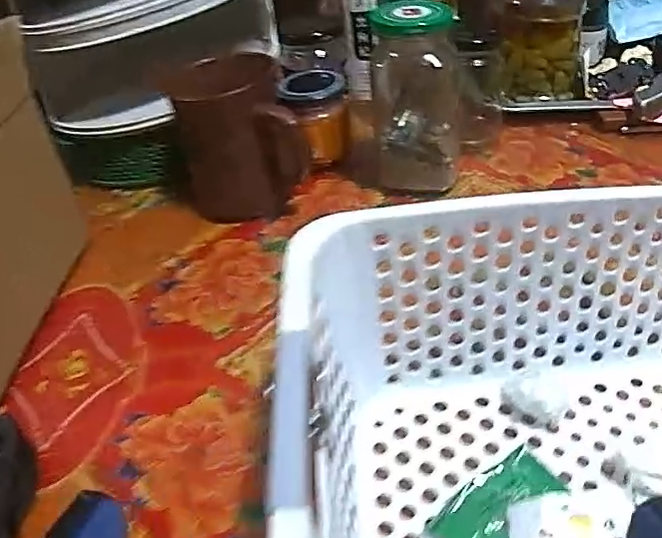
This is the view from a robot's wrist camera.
The surface at column 317, row 183 lies at roughly 51.4 centimetres from the camera.
The actual distance between the surface at column 529, row 38 and the surface at column 317, row 183 is close to 24.1 centimetres.
The estimated distance from the surface at column 228, row 5 to the surface at column 285, row 372 is 39.2 centimetres.
The z-distance from the camera to the surface at column 265, row 98 is 43.9 centimetres.
The distance from the camera to the surface at column 48, row 112 comes out to 52.3 centimetres.
Out of the surface at column 78, row 294 and the surface at column 285, row 372, closest to the camera is the surface at column 285, row 372.
The z-distance from the camera to the surface at column 529, row 38 is 52.3 centimetres.
